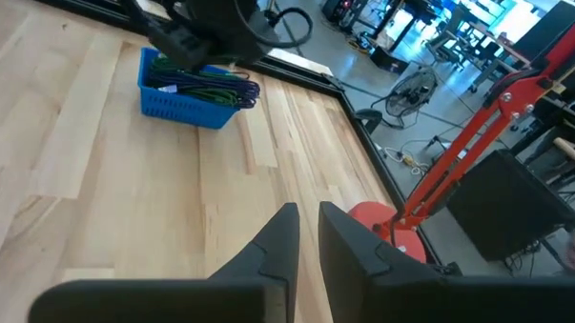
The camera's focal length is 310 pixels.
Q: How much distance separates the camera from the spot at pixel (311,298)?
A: 15.1 in
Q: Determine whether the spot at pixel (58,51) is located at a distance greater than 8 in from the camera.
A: yes
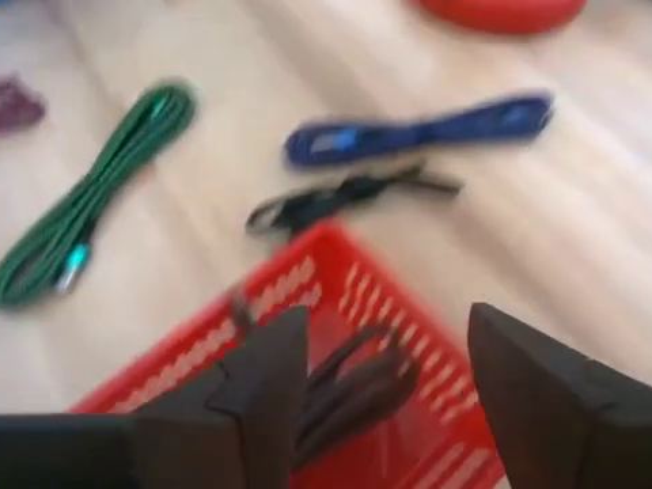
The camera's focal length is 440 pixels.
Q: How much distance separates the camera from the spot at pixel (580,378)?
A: 2.6 in
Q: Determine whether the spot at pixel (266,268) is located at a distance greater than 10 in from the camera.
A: no
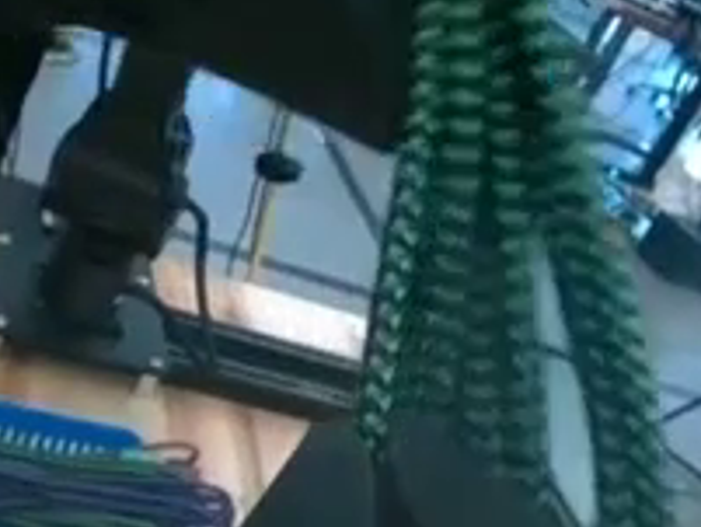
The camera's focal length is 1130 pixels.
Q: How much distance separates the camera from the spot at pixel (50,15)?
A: 6.4 in
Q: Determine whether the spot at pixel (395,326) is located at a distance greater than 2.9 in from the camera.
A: yes
